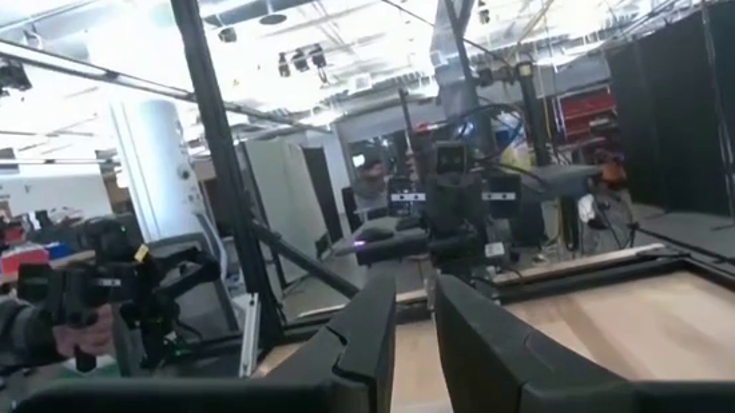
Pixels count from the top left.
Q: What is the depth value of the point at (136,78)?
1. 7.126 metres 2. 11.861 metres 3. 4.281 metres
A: 3
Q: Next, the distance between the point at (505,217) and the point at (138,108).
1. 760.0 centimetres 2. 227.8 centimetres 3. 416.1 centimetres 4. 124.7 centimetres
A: 3
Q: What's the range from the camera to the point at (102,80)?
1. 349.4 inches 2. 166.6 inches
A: 2
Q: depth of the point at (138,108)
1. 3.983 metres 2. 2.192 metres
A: 1
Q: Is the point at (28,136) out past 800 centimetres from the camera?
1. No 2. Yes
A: 1
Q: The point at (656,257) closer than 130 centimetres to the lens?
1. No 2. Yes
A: 2
